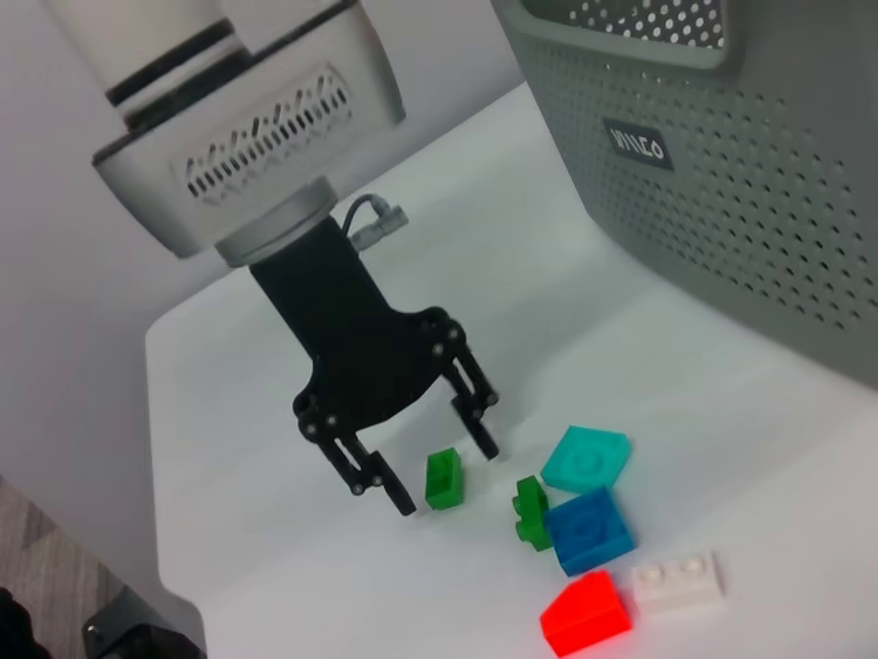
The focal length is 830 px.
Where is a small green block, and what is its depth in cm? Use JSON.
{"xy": [443, 477], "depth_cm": 42.6}
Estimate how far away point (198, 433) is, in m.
0.606
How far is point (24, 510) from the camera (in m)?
2.361
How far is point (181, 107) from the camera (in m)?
0.272
